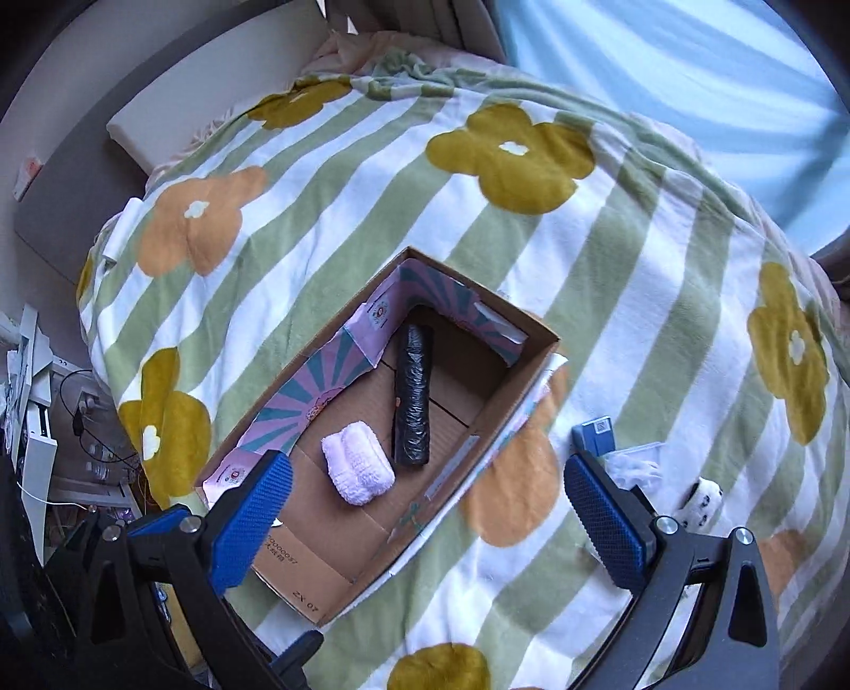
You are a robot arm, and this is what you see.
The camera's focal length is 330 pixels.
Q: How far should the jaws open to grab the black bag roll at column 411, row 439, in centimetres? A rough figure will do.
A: 3 cm
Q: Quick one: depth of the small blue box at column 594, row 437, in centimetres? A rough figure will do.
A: 29 cm
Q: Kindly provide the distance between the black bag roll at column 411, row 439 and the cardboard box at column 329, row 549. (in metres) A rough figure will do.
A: 0.15 m
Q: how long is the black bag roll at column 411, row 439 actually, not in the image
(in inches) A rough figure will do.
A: 6 in
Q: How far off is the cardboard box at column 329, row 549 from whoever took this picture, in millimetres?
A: 294 mm
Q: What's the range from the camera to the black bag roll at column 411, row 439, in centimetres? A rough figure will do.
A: 31 cm
